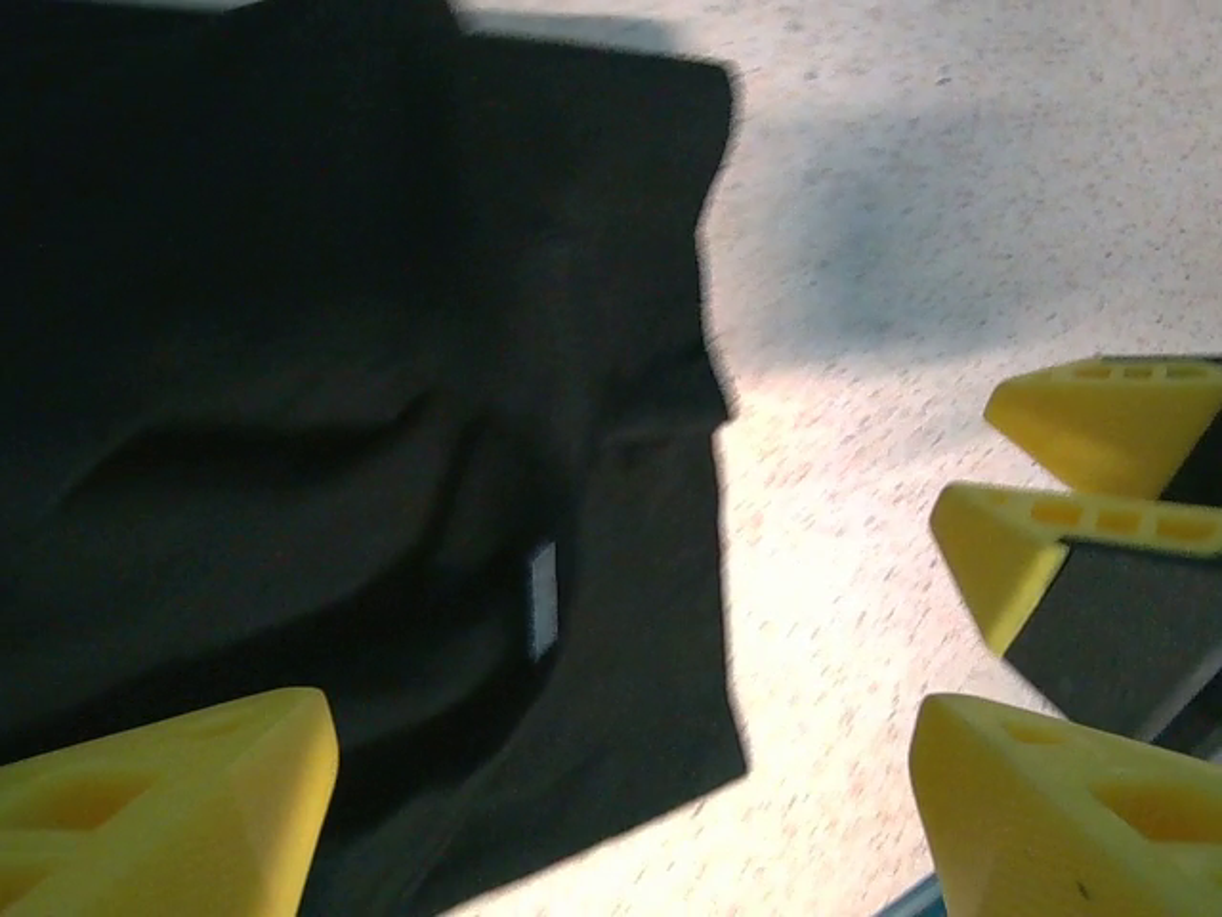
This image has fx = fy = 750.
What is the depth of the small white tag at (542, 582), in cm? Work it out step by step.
True span ~ 3.3 cm
Edges: (542, 541), (542, 658)
Span in pixels = 658 - 541 = 117 px
Distance from the camera = focal length * true span / span in pixels = 750 * 3.3 / 117 = 21.2 cm
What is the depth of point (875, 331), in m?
0.296
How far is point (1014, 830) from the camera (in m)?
0.070
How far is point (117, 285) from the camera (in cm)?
15.4
